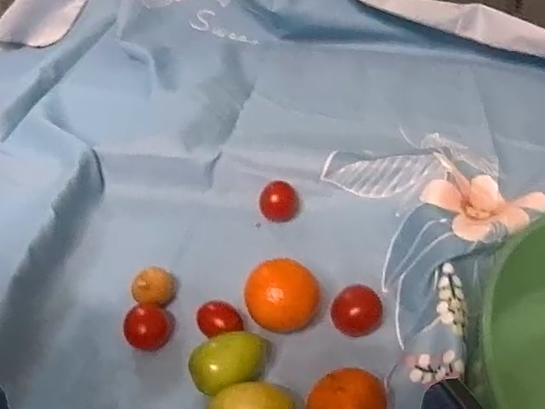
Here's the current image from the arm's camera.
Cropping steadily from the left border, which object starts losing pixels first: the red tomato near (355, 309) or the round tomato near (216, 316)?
the round tomato

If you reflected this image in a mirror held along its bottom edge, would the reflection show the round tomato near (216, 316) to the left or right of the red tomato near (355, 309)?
left

